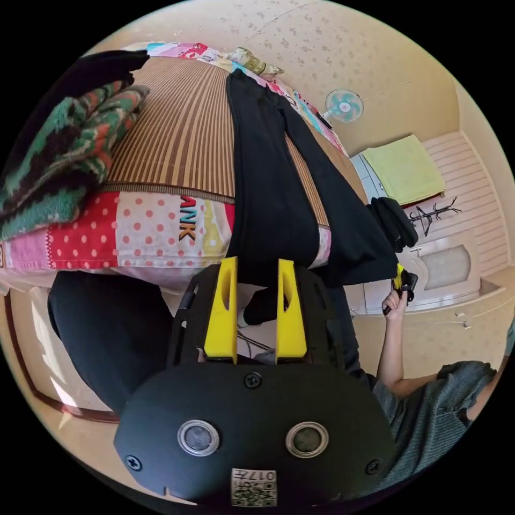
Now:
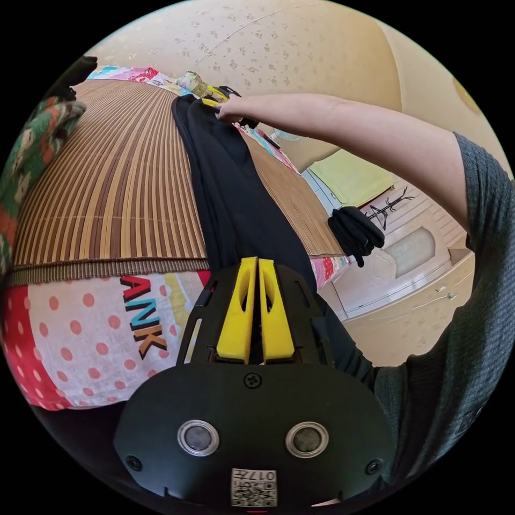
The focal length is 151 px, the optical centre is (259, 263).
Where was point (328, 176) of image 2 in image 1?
[379, 165]
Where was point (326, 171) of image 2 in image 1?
[378, 160]
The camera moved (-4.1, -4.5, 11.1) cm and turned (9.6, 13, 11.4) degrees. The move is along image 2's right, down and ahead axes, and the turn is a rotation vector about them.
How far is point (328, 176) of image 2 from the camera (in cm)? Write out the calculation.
In image 1: (379, 165)
Lens distortion: too large to triangulate
Depth ≈ 239.3 cm
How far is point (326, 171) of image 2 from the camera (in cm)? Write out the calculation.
In image 1: (378, 160)
Lens distortion: too large to triangulate
Depth ≈ 239.1 cm
